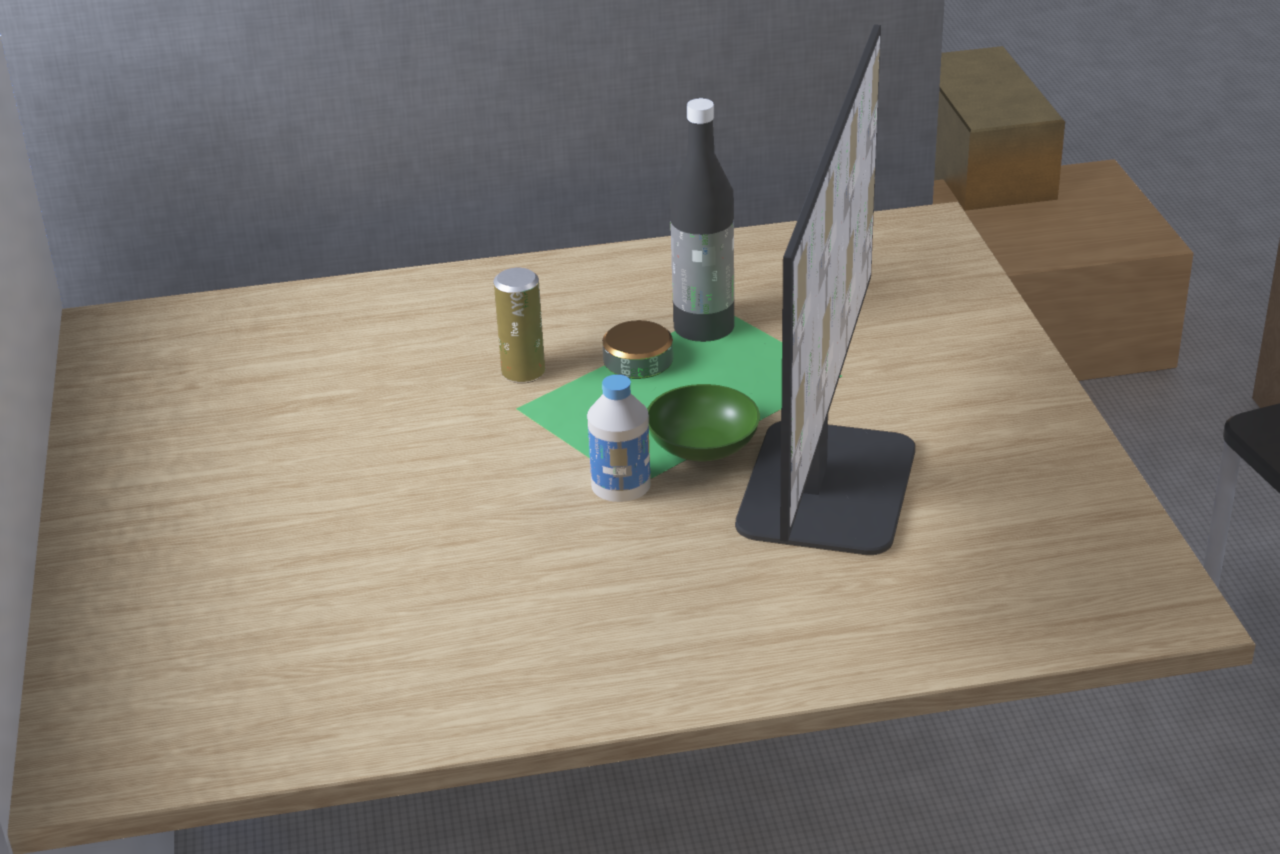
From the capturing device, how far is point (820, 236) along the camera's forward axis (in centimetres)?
189.0

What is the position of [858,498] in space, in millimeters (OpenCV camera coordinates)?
(237, 77, 2159)

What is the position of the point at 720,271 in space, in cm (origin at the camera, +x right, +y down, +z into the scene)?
(9.7, -18.7, 239.6)

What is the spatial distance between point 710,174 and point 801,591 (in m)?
0.552

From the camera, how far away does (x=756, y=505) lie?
215.4cm

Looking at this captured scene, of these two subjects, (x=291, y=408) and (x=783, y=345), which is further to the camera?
(x=291, y=408)

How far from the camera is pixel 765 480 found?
7.189 feet

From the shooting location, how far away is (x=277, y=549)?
2134 mm

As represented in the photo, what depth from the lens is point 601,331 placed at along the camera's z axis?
2475mm

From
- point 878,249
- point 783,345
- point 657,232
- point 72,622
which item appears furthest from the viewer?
point 657,232

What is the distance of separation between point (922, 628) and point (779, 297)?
0.656m

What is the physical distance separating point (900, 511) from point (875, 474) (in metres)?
0.065

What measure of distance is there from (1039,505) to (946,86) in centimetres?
202.4

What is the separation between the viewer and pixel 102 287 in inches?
106.61

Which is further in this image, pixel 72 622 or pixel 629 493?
pixel 629 493

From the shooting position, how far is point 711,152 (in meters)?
2.330

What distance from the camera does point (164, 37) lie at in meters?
2.528
